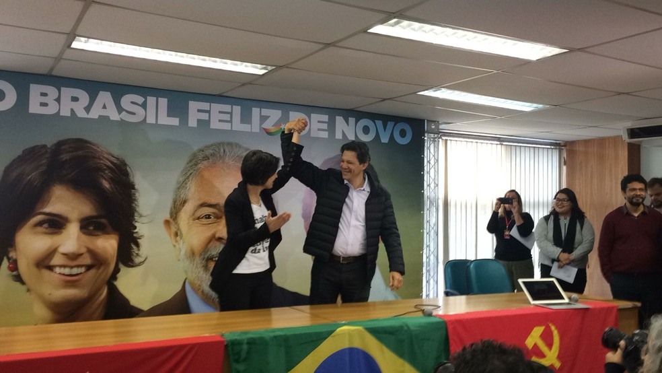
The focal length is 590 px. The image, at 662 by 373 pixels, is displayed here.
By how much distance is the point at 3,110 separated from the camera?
15.5 ft

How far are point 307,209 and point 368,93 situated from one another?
4.46 ft

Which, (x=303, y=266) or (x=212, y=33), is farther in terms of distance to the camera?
(x=303, y=266)

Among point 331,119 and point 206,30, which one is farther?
point 331,119

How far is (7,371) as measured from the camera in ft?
7.20

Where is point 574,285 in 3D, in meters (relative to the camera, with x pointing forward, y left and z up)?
(5.62, -2.32, -0.94)

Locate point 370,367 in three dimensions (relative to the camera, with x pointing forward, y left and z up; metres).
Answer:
(3.04, -0.20, -0.93)

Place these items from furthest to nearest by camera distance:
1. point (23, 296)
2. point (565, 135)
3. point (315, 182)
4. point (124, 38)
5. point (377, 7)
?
point (565, 135)
point (315, 182)
point (23, 296)
point (124, 38)
point (377, 7)

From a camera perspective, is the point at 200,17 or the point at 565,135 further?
the point at 565,135

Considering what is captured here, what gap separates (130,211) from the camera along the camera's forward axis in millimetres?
5199

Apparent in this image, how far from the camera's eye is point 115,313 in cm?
513

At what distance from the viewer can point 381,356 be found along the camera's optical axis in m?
3.07

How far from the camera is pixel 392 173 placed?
6.48 metres

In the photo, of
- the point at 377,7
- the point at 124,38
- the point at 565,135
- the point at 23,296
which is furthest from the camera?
the point at 565,135

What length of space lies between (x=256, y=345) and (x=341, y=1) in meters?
1.77

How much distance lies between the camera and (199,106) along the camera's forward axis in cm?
550

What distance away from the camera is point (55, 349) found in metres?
2.37

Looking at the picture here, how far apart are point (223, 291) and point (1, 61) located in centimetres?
241

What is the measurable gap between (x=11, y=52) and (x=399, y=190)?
3.94m

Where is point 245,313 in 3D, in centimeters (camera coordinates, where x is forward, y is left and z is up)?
(332, 48, -71)

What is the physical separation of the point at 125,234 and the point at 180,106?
125cm

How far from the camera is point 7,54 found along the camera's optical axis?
4199mm

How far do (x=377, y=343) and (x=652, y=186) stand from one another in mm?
4055
